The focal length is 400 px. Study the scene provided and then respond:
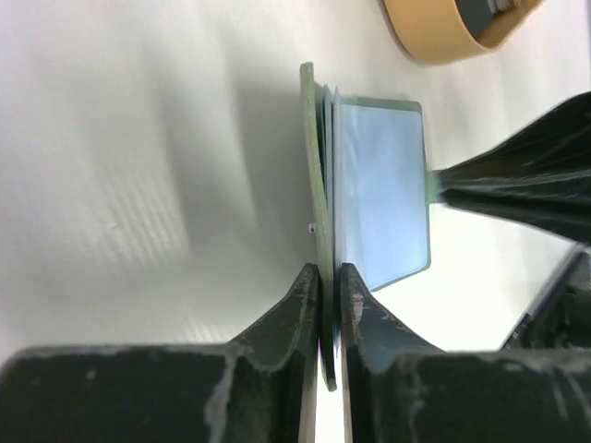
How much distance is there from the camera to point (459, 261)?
27.9cm

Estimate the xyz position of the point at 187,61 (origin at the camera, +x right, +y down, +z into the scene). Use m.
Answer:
(-0.039, -0.059, 0.151)

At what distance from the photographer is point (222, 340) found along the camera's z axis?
0.531 feet

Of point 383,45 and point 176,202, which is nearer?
point 176,202

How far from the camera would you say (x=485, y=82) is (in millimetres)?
300

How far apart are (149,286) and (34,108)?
65mm

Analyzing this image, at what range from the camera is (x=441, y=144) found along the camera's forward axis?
0.857 ft

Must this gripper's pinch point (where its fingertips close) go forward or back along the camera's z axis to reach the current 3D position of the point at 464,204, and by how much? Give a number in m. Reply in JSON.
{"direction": "forward", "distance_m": 0.032}

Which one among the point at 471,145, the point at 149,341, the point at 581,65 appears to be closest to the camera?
the point at 149,341

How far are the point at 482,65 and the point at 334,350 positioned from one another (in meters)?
0.27

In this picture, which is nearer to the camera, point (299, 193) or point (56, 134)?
point (56, 134)

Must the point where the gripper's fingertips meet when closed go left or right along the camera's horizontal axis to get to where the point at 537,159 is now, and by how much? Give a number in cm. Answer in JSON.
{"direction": "right", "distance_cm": 9.6}

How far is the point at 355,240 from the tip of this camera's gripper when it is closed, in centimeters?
5.1

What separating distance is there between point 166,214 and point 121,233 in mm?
16

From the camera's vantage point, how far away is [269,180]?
0.17 meters

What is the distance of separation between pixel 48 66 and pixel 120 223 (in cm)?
5.1

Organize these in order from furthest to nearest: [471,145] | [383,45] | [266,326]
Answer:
[471,145] → [383,45] → [266,326]

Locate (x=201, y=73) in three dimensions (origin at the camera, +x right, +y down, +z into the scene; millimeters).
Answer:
(-35, -56, 155)

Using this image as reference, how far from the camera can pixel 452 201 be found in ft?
0.60

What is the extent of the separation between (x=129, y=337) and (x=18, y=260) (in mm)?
41

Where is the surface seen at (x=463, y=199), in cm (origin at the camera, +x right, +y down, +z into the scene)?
(7.9, -1.0, 18.0)

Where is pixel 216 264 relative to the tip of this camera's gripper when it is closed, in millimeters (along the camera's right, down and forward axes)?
(-44, -2, 12)

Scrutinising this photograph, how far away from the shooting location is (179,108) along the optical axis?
0.491ft

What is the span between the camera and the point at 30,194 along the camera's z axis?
0.12 meters

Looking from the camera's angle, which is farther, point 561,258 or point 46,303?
point 561,258

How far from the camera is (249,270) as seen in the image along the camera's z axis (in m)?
0.17

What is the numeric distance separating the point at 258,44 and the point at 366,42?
7.2 cm
